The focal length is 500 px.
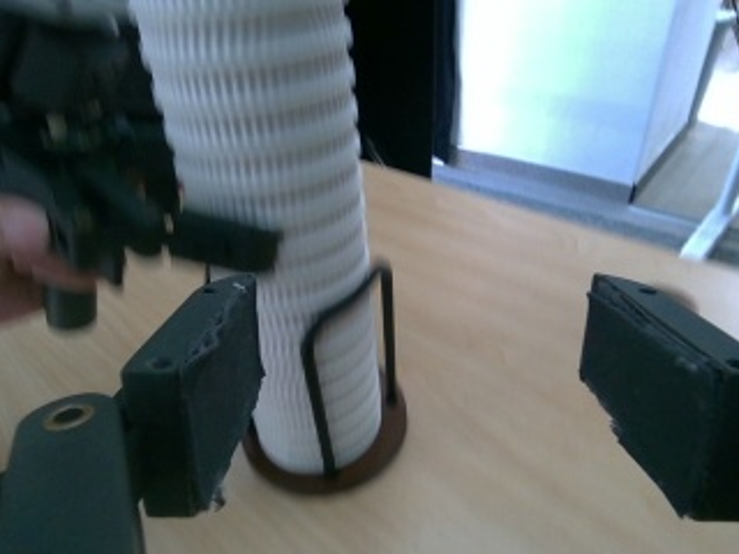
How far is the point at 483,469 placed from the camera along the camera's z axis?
0.293m

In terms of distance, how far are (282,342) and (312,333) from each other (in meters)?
0.016

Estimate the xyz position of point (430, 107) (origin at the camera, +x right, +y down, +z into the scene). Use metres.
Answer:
(0.186, -0.513, 1.513)

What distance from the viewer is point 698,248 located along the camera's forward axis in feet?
4.784

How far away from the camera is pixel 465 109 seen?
1.971 m

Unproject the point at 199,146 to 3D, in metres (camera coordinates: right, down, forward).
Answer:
(-0.062, -0.048, 0.184)

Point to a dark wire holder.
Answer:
(336, 382)

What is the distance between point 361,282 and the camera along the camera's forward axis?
23.1 cm

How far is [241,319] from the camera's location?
0.091 m

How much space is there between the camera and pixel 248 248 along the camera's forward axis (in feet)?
0.612

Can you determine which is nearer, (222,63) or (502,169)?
(222,63)

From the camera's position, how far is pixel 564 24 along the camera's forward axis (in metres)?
1.586

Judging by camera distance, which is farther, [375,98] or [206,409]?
[375,98]

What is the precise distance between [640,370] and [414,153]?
1.604 m

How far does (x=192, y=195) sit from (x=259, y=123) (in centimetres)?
4.4

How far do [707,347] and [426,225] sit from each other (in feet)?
1.523

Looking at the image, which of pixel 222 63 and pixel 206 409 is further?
pixel 222 63

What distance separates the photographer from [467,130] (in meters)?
2.003
